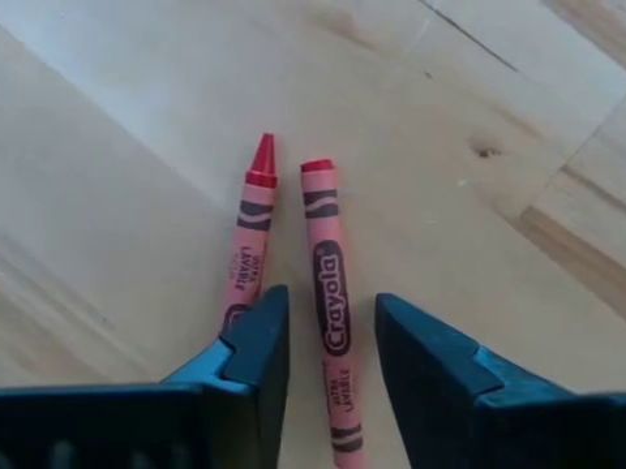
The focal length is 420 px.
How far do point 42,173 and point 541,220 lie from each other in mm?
135

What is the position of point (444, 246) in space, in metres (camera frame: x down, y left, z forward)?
(0.003, -0.033, 0.108)

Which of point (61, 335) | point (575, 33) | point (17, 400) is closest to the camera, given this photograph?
point (17, 400)

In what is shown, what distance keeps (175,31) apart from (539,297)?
0.116 metres

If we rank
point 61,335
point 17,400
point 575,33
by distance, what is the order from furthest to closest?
point 61,335
point 575,33
point 17,400

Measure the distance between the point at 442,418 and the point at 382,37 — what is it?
0.283 ft

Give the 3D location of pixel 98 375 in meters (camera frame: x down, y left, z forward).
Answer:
(0.042, 0.063, 0.123)

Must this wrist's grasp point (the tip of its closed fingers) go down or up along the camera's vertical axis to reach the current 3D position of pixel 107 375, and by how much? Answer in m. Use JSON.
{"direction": "down", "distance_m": 0.023}

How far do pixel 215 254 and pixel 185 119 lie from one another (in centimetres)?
3.7

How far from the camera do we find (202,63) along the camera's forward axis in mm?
110

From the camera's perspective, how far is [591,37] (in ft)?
0.325

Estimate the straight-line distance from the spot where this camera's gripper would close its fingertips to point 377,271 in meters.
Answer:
0.012

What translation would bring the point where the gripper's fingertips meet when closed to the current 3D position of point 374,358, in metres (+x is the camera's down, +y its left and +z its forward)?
(0.015, -0.008, 0.004)

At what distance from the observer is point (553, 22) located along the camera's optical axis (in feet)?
0.327

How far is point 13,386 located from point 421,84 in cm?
14.6

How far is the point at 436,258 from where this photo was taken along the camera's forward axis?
0.356 ft

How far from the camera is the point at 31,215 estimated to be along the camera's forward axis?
0.393 ft

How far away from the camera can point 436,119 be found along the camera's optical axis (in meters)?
0.105

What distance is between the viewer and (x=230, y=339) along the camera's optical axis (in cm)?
7.5

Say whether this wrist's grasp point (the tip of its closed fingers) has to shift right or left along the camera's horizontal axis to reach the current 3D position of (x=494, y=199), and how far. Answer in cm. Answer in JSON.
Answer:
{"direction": "right", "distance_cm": 3.7}

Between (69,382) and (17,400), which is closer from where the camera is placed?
(17,400)

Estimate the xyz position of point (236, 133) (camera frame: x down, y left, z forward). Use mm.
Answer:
(-26, 20, 111)

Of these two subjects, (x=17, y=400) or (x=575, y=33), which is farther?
(x=575, y=33)

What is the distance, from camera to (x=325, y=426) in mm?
117

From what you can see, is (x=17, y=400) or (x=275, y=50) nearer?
(x=17, y=400)

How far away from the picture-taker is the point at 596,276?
105 millimetres

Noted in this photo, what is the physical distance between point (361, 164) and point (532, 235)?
0.045m
